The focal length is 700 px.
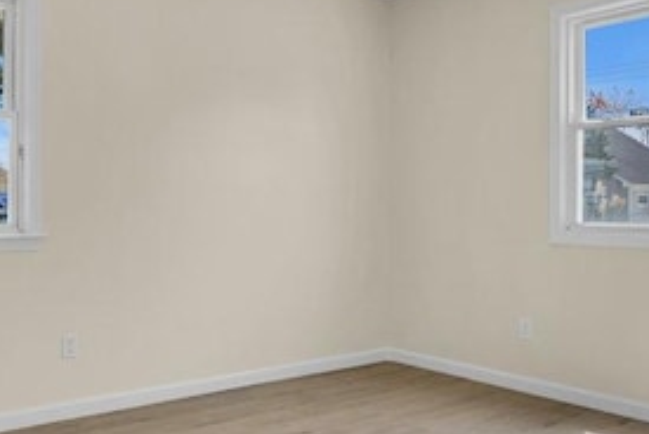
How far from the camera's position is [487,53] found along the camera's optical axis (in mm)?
4779

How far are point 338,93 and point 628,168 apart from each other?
195cm

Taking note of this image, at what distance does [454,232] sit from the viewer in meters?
5.01

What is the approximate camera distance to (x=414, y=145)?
526 cm

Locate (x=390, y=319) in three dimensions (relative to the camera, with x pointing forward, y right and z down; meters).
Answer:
(5.44, 0.48, 0.78)

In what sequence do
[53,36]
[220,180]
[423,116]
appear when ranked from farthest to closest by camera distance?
[423,116]
[220,180]
[53,36]

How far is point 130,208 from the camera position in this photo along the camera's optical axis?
12.9 ft

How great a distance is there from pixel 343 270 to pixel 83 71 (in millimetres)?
2339

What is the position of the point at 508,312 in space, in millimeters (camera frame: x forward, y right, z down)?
(4705, 1164, 618)

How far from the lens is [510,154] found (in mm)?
4686

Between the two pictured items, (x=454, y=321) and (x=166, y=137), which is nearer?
(x=166, y=137)

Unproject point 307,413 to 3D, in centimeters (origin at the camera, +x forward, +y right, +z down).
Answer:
(396, -11, 111)

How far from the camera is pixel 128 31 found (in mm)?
3916

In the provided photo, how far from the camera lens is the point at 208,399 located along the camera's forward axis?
4170mm

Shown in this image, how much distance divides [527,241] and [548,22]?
1.36 meters

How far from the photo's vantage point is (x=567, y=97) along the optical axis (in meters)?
4.43

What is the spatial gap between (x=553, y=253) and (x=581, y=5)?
1474mm

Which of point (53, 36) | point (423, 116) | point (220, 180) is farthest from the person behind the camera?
point (423, 116)

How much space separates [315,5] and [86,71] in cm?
185

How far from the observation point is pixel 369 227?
17.4 ft

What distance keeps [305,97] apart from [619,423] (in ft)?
8.97

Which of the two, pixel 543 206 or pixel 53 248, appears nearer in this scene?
pixel 53 248
